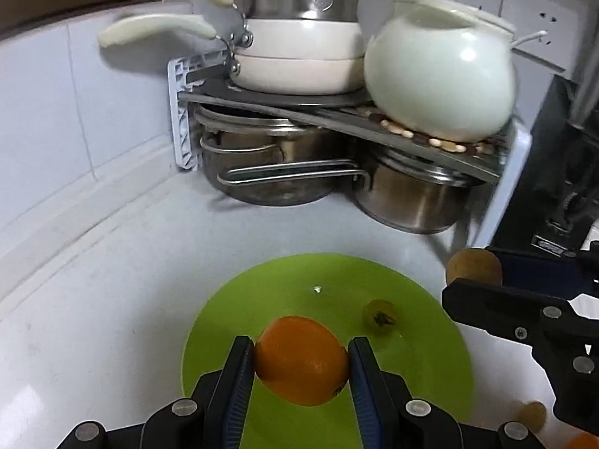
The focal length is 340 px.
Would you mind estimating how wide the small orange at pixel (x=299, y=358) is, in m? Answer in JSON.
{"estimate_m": 0.034}
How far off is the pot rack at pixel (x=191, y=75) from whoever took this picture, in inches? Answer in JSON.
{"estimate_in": 14.2}
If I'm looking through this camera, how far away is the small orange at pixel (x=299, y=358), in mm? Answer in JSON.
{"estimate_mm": 106}
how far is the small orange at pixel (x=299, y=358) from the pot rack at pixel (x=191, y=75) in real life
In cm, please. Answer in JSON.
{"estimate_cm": 39.3}
